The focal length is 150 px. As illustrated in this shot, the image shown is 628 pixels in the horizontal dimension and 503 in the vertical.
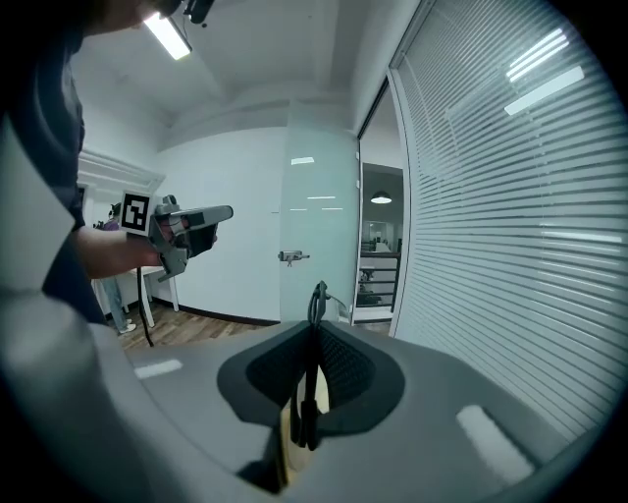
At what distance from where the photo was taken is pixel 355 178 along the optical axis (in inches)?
57.57

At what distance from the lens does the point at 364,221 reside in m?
2.34

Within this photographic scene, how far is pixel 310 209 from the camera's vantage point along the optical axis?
46.97 inches

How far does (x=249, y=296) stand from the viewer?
1.69 meters

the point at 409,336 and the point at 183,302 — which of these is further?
the point at 183,302

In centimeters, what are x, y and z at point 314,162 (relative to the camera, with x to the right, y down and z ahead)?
(-1.1, -74.0, 115.0)

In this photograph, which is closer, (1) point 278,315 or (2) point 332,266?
(2) point 332,266

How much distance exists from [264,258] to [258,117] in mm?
1793

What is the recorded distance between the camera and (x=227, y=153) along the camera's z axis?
1.48 m

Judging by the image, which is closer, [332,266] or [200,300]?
[332,266]

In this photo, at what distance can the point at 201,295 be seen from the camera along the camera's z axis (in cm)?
168.2

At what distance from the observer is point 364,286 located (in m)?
2.06

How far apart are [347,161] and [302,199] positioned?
2.328ft

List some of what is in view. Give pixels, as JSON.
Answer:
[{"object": "glasses", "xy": [317, 298]}]

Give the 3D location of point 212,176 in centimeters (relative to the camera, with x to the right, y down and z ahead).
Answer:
(-127.7, -91.1, 150.5)

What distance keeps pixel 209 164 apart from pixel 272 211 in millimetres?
1086

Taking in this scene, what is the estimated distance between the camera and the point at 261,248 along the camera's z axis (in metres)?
1.63

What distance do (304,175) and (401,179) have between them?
2176 millimetres
